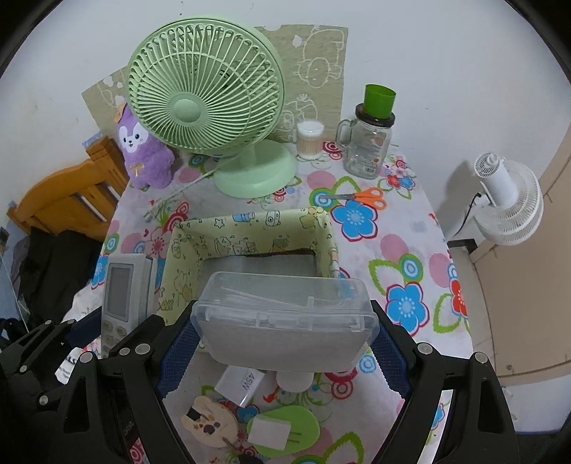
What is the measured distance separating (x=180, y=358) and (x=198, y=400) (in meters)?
0.234

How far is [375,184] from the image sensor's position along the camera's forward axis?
0.403 meters

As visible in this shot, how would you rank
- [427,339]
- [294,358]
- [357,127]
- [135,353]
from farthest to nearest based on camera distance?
[357,127], [427,339], [294,358], [135,353]

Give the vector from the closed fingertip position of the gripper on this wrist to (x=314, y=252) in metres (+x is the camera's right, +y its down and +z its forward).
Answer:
(0.041, -0.025, 0.173)

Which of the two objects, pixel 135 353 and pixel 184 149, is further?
pixel 184 149

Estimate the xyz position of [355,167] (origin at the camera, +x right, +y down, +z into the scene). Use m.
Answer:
(0.138, -0.147, 0.389)

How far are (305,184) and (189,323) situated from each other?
0.361m

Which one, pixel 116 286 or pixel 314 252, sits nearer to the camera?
pixel 116 286

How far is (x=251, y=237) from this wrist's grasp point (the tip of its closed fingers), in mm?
165

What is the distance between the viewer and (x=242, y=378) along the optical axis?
22.9 cm

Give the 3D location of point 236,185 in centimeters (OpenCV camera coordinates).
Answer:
(-8.8, -11.1, 39.7)

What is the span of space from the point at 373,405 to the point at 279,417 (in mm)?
125

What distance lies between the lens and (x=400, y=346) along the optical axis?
71mm

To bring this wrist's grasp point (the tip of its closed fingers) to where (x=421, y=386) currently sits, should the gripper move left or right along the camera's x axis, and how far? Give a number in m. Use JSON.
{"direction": "right", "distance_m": 0.043}

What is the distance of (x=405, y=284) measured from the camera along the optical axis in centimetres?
29.8

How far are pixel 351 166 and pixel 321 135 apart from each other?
0.087 metres

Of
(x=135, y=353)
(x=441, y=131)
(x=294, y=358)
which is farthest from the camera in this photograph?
(x=441, y=131)

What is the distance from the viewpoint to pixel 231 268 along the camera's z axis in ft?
1.049

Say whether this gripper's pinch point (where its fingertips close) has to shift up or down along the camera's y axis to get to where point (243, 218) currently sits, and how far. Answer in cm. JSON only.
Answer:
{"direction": "up", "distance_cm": 6.7}

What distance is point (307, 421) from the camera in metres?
0.210

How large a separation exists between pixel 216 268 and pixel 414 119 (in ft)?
1.844

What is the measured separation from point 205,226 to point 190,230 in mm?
22

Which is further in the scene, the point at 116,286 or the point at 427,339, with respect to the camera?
the point at 427,339

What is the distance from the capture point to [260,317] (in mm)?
88

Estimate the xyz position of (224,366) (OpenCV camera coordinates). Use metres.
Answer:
(-0.081, 0.166, 0.258)

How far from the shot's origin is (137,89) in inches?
6.80

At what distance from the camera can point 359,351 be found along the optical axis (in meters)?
0.095
